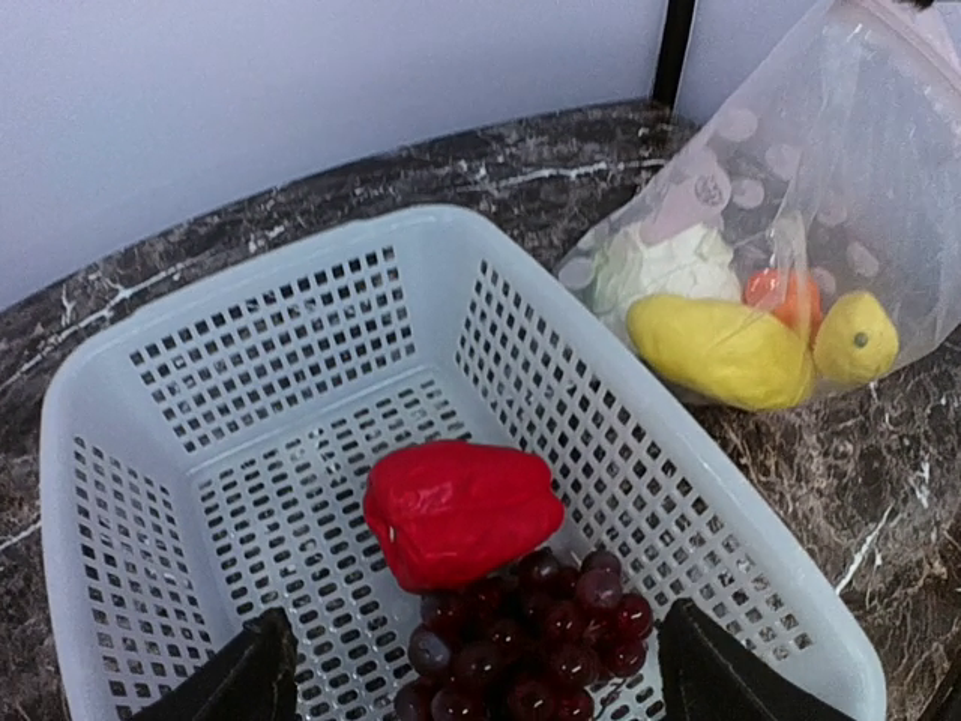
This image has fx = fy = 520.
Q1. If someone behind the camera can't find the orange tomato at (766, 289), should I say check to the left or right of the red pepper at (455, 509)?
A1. right

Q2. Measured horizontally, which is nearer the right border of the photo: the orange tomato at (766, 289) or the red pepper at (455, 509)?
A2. the orange tomato

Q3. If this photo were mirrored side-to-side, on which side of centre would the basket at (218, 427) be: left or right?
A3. right

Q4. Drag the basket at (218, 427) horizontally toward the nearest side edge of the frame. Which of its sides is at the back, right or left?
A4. right

